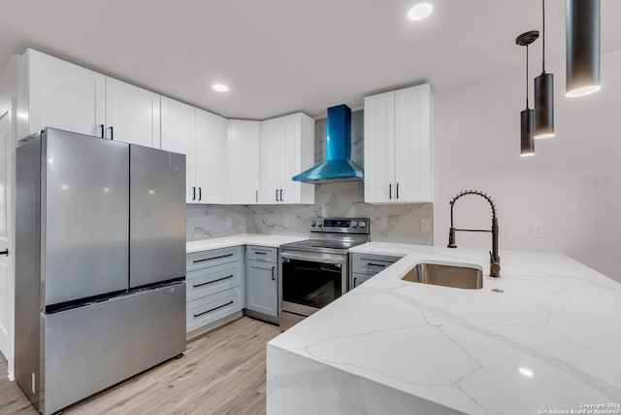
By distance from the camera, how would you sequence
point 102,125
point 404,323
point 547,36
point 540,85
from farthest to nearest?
point 102,125, point 547,36, point 540,85, point 404,323

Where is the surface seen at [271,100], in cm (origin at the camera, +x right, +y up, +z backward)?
(-41, 111, -285)

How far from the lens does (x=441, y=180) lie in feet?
8.67

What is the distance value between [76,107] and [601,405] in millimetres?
2950

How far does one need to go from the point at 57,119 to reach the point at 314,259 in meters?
2.26

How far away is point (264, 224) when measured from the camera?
379 centimetres

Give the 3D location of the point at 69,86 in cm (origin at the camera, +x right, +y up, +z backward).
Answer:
(-176, 88, -200)

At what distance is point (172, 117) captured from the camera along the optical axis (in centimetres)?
274

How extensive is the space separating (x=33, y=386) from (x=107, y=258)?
0.87m

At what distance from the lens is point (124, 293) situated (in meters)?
1.95

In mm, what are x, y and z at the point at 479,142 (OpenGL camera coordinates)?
(1529, 587, -2475)

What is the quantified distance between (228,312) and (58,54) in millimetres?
2573

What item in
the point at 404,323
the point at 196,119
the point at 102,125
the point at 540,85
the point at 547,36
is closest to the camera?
the point at 404,323

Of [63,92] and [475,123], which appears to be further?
[475,123]

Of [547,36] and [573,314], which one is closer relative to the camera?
[573,314]

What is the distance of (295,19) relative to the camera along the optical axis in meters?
1.63

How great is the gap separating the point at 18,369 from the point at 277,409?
92.9 inches

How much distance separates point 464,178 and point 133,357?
3066 millimetres

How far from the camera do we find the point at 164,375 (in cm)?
206

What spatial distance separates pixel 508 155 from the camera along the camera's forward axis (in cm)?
235

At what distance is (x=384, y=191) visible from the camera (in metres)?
2.62

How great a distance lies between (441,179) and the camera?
8.66ft

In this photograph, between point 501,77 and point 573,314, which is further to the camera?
point 501,77
